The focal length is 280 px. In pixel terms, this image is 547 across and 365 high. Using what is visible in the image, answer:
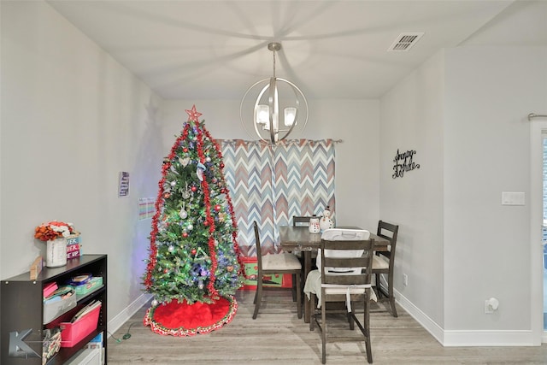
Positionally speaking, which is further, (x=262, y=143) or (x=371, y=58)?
(x=262, y=143)

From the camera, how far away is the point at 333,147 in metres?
3.91

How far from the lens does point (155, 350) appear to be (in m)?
2.36

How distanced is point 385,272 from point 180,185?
7.53 feet

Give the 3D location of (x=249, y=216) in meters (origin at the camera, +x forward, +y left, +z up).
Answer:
(3.91, 0.33, -0.48)

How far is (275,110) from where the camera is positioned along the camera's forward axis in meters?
2.23

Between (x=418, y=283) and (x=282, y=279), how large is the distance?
1605mm

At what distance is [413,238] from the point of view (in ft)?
9.63

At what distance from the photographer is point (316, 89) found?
11.5 feet

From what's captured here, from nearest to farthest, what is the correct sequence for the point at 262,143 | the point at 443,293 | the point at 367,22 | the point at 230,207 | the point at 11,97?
1. the point at 11,97
2. the point at 367,22
3. the point at 443,293
4. the point at 230,207
5. the point at 262,143

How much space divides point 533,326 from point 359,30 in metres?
2.91

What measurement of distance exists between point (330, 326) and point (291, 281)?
975 millimetres

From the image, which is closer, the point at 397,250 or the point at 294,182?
the point at 397,250

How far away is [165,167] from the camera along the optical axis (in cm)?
277

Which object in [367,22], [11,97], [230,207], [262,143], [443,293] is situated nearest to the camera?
[11,97]

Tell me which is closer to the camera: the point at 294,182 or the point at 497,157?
the point at 497,157

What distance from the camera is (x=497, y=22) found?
2.13 meters

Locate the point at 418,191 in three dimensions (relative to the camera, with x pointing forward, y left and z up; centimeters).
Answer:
(287, -148, -9)

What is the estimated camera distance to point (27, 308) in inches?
60.5

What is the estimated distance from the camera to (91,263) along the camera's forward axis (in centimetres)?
205

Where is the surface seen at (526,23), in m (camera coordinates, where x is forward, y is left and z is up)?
(2.14, -1.93, 1.21)

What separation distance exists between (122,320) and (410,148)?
3.47 meters

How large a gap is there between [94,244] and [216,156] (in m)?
1.33
